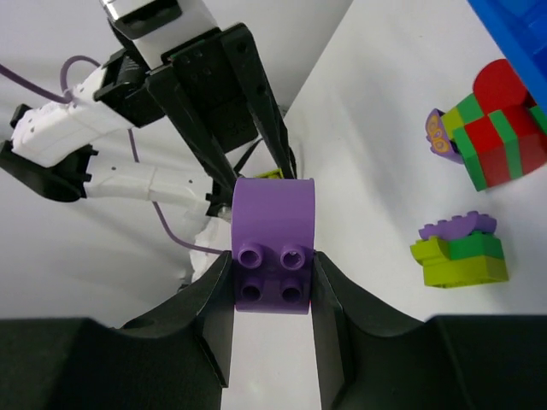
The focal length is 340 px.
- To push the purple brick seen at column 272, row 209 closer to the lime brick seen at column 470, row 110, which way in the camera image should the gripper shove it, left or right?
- right
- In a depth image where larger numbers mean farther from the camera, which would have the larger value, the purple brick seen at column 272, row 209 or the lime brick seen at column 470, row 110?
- the lime brick
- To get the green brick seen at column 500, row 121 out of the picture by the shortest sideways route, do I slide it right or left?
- right
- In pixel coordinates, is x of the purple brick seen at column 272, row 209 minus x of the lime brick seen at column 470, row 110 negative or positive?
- negative
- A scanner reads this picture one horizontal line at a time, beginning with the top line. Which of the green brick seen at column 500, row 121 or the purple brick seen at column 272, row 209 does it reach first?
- the green brick
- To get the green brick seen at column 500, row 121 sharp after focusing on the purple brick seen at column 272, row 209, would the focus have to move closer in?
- no
